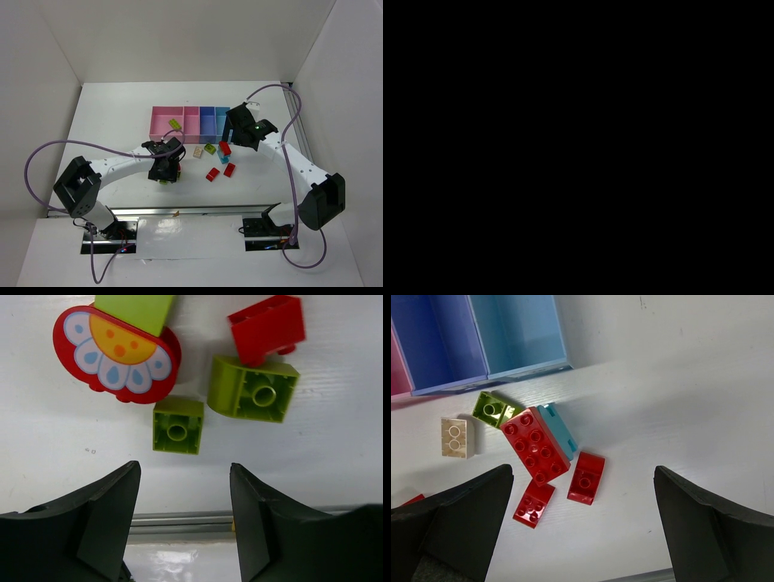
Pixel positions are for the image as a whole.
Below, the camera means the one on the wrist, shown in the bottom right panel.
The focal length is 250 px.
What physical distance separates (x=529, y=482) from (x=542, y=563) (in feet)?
0.39

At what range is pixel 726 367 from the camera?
0.915ft

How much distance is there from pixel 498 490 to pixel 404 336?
0.659 feet

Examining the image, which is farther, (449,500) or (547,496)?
(547,496)

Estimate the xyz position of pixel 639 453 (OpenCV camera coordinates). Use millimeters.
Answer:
(71, 18, 303)

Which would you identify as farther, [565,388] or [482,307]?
[565,388]

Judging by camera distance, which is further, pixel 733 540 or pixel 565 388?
pixel 565 388

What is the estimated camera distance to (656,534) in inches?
12.66

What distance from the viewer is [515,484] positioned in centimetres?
32.2

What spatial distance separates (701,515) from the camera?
8.3 centimetres

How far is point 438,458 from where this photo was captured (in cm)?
32.2

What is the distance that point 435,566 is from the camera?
8.0 centimetres

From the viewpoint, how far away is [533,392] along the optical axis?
11.76 inches

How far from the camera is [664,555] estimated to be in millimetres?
326

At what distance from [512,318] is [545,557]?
305 millimetres

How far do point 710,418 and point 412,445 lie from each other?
374 mm

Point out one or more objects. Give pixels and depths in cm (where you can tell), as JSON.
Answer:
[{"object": "flat red brick", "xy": [534, 505], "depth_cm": 30.6}, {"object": "cyan brick", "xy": [562, 432]}, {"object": "long red brick", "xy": [535, 452], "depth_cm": 21.2}, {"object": "curved red brick", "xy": [586, 477], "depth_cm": 29.2}, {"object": "cream brick", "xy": [457, 437], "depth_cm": 29.4}]

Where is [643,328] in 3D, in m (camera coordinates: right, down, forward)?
(0.070, -0.125, 0.278)
